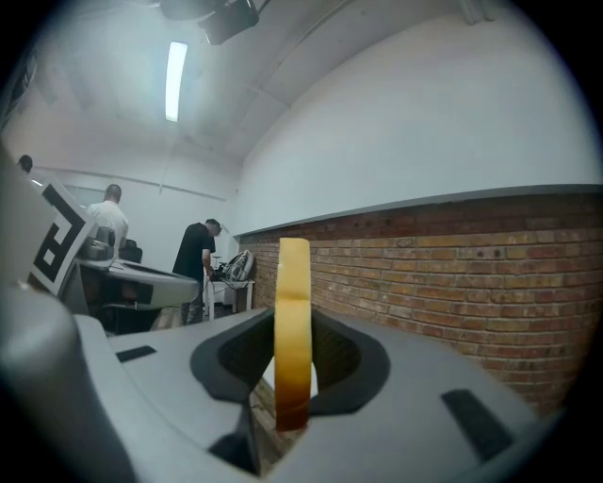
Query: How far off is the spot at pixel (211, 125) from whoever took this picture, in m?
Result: 1.757 m
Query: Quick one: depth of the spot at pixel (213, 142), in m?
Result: 2.175 m
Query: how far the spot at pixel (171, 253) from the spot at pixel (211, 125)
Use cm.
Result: 222.3 cm
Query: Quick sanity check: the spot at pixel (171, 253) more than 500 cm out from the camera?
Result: nope
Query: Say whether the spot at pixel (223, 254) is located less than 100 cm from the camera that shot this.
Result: nope
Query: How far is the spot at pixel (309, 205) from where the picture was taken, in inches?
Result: 39.4 in
